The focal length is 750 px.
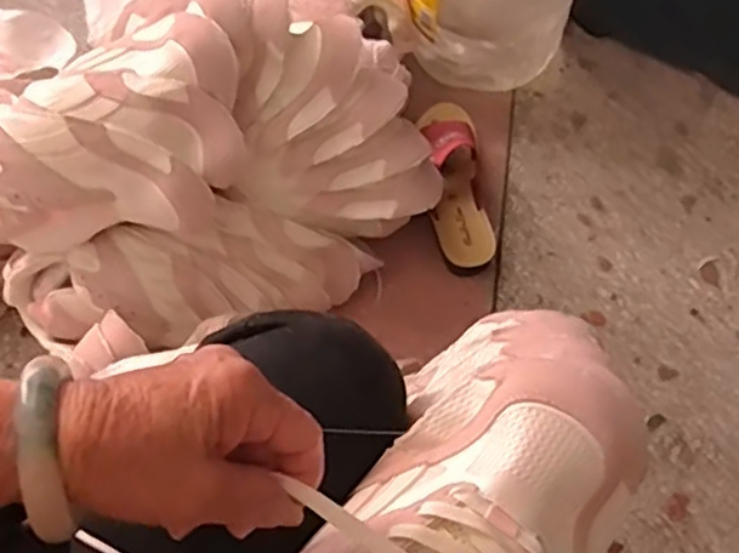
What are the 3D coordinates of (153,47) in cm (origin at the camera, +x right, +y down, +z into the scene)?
(-20.0, -21.2, 70.4)

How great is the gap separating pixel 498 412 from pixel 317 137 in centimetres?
44.1

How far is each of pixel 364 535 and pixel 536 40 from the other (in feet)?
2.440

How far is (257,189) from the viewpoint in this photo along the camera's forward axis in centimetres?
74.9

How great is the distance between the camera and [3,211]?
671 mm

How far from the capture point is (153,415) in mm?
266

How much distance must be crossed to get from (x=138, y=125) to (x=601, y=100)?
0.609 m

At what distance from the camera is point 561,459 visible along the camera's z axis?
0.340 meters

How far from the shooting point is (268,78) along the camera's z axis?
711 mm

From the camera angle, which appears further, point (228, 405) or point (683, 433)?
point (683, 433)

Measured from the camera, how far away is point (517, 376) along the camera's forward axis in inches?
14.37

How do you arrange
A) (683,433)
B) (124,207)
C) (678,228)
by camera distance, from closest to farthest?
(124,207)
(683,433)
(678,228)

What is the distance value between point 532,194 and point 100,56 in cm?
51.3

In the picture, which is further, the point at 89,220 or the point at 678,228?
the point at 678,228

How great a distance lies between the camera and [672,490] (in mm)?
788

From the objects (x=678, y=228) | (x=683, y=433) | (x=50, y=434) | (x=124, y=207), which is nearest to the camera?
(x=50, y=434)

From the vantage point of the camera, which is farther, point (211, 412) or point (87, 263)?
point (87, 263)

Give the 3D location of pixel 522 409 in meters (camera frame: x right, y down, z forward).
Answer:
(0.072, 0.063, 0.351)

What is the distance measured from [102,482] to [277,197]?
20.67 inches

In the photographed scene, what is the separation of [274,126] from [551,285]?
1.254ft

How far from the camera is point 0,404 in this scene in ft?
0.843

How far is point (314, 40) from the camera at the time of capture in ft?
2.319

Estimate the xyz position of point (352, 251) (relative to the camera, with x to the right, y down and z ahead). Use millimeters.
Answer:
(-19, -27, 829)
